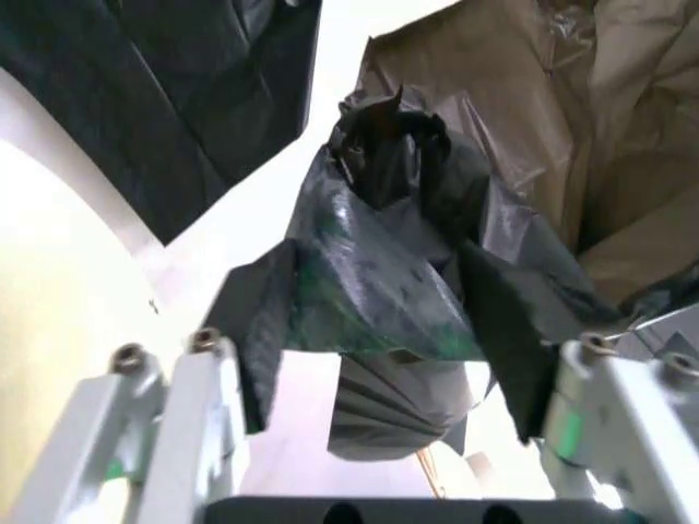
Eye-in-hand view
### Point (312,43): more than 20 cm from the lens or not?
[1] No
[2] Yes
[2] Yes

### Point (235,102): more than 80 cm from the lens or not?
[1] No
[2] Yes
[1] No

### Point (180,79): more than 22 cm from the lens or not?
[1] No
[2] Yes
[2] Yes

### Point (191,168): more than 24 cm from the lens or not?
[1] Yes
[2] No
[1] Yes

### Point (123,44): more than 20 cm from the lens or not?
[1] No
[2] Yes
[2] Yes

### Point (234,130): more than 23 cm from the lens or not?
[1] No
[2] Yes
[2] Yes

